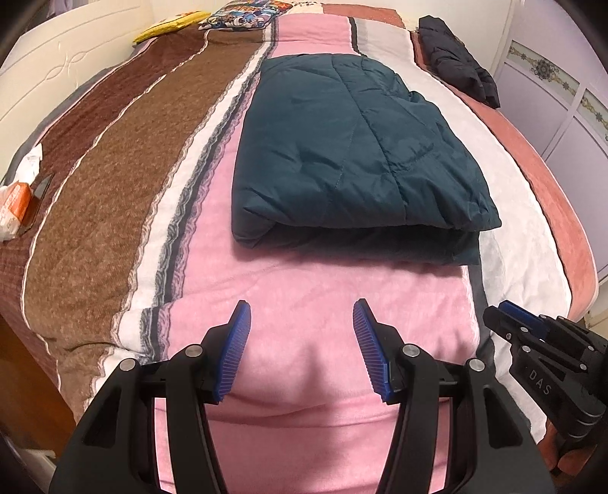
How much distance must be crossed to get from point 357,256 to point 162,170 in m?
0.272

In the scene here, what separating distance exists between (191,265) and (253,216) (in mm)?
91

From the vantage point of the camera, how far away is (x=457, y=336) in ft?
0.664

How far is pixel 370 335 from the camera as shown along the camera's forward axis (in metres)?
0.085

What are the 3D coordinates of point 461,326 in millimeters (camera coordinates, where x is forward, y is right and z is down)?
(208, 178, 85)

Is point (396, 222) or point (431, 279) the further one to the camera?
point (431, 279)

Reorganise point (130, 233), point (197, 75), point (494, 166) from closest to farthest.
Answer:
point (130, 233) → point (494, 166) → point (197, 75)

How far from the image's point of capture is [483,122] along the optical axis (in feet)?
1.577

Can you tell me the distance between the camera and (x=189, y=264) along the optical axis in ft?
0.701

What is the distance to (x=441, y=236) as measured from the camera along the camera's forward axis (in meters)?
0.208

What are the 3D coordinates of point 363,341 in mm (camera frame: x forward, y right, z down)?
(95, 27, 40)

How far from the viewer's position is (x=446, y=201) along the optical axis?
6.18 inches

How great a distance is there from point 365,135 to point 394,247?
0.340 ft

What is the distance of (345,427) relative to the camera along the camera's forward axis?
0.528 ft

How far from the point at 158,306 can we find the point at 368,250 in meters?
0.203

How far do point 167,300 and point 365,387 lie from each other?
0.650 feet

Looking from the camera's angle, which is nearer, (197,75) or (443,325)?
(443,325)

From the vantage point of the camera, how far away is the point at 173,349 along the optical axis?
0.171 metres

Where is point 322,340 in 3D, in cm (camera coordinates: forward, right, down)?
(19.3, 1.8, 7.8)

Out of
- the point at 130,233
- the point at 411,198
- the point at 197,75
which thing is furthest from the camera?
the point at 197,75

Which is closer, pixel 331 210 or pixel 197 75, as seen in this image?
pixel 331 210

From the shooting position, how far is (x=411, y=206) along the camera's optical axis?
0.526ft

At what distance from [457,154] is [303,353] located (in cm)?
23.1
